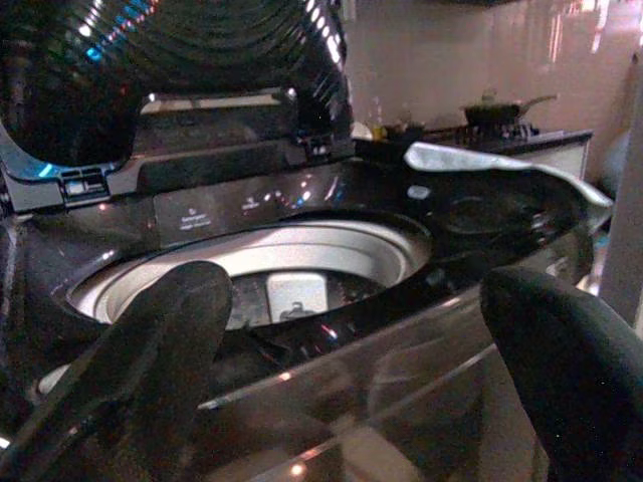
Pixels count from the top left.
Operator: Which has the larger depth value, the spot at (473, 191) or the spot at (299, 175)?
Robot: The spot at (299, 175) is further.
Operator: Out of the spot at (91, 362) and the spot at (267, 156), which one is the farther away?
Robot: The spot at (267, 156) is further.
Operator: Taking depth into account, what's the distance between the spot at (20, 60) and the spot at (473, 191) in m?
Robot: About 0.537 meters, straight-line.
Operator: Depth to the spot at (20, 60), please. Give it in m.
Robot: About 0.436 meters.
Operator: Checking: how far is the spot at (185, 238) from my camera right now in m?
Robot: Somewhere near 0.596 meters.
Operator: Depth estimate for the spot at (565, 194), please. Give it in m.
Robot: It's roughly 0.406 meters from the lens.
Operator: Give an estimate of the distance between the spot at (565, 194) and the spot at (91, 362). Give it in m.
Robot: I'd say 0.444 meters.
Operator: Q: distance between the spot at (299, 175) and the spot at (185, 238) in m?
Robot: Somewhere around 0.207 meters.
